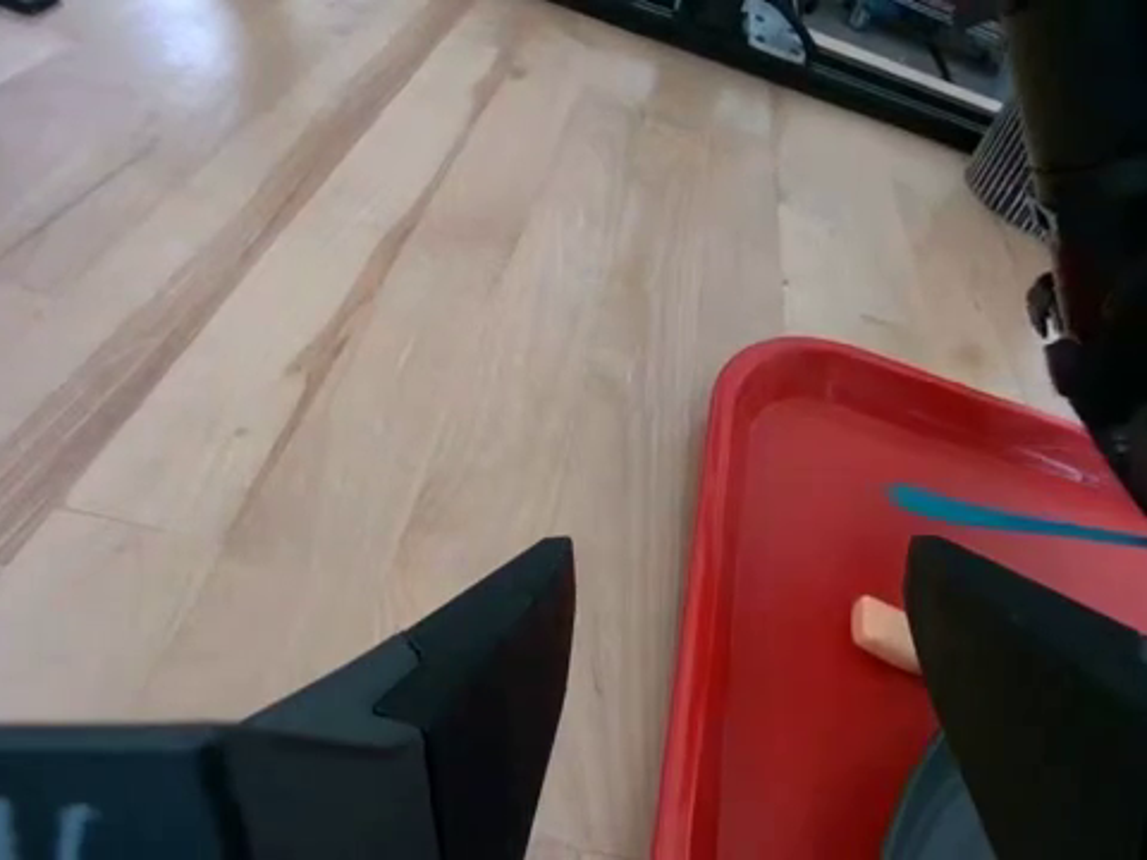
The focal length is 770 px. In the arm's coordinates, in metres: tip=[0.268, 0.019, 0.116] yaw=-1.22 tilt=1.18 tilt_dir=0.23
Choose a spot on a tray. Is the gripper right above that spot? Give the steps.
Tray: at (799, 720)
Going straight down, the gripper lands at: (560, 850)
Gap right in the image ≈ 0.070 m
Gap up in the image ≈ 0.043 m
Image right, in the arm's axes = (cos(yaw), sin(yaw)) = (cos(-1.22), sin(-1.22)) = (0.344, -0.939)
Image up, in the arm's axes = (-sin(yaw), cos(yaw)) = (0.939, 0.344)
Move = gap right * image right + gap up * image up = 0.070 * (0.344, -0.939) + 0.043 * (0.939, 0.344) = (0.064, -0.051) m
New position = tip + move = (0.268, 0.019) + (0.064, -0.051) = (0.332, -0.032) m
Length of the move = sqrt(0.064^2 + (-0.051)^2) = 0.082 m
Lined up (within 0.02 m)? 0.082 >= 0.02, so no
